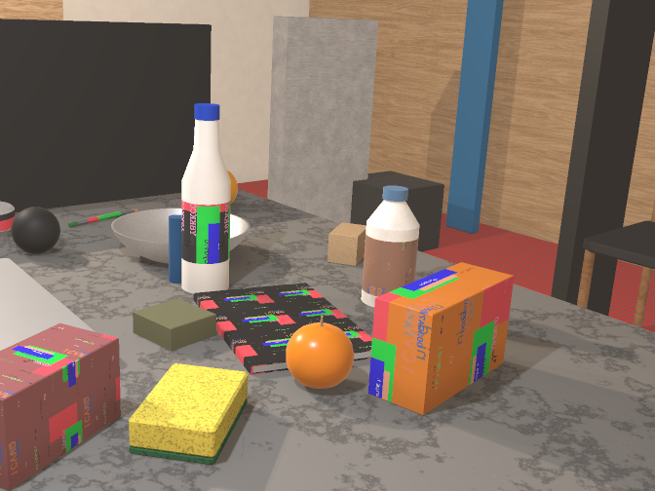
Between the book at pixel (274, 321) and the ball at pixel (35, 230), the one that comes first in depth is the book.
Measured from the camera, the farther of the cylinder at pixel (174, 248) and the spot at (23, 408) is the cylinder at pixel (174, 248).
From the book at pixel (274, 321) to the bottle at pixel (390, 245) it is 6.7 inches.
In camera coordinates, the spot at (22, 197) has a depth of 56.2 inches.
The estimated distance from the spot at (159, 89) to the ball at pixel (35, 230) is 21.8 inches.
